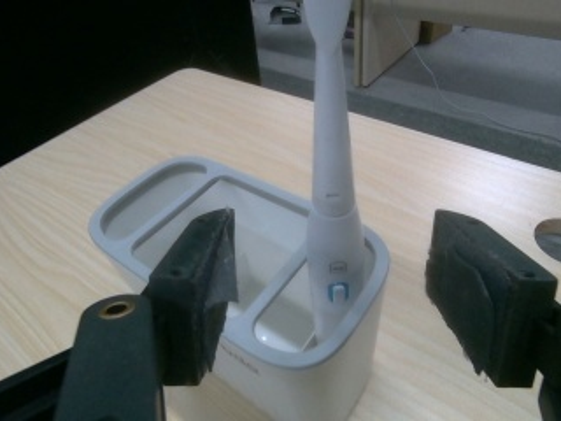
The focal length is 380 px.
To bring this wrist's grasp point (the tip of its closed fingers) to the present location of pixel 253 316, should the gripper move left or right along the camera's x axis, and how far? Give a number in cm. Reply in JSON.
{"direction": "left", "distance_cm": 2.4}

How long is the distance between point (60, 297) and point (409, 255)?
0.28 metres

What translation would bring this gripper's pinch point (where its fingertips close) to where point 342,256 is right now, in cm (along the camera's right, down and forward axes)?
(1.0, 1.1, 3.3)

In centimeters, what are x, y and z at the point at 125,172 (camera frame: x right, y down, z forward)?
(-16.9, -4.1, 42.4)

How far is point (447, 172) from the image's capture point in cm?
36.2

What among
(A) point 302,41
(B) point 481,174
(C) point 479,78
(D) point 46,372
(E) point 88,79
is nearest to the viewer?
(D) point 46,372

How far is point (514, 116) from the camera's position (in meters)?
1.47

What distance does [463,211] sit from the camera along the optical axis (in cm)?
32.5

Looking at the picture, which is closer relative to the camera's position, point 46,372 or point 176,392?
point 46,372

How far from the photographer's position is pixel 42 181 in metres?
0.43

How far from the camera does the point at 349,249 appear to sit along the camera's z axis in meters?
0.14

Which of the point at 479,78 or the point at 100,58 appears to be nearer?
the point at 100,58

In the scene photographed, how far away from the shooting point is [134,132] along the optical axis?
480 mm

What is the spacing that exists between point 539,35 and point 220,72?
1.13 m

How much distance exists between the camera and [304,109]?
47.1 cm

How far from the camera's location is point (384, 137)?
0.41 metres

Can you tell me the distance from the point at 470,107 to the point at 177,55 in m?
1.17

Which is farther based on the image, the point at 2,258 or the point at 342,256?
the point at 2,258

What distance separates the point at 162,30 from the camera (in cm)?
124.2

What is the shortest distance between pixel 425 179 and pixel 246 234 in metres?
0.20

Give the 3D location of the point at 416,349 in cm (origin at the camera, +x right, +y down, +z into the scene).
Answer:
(9.0, 9.2, 24.6)

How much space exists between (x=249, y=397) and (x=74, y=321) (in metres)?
0.16

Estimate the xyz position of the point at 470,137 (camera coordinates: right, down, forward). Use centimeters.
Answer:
(72.5, -27.7, 141.5)

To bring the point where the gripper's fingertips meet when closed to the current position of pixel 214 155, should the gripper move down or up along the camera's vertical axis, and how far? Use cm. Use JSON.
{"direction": "up", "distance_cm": 6.8}

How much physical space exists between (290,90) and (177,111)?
134.1cm

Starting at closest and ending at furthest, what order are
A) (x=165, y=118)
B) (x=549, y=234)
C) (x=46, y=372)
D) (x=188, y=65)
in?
(x=46, y=372), (x=549, y=234), (x=165, y=118), (x=188, y=65)

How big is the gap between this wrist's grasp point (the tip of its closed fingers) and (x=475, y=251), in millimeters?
44
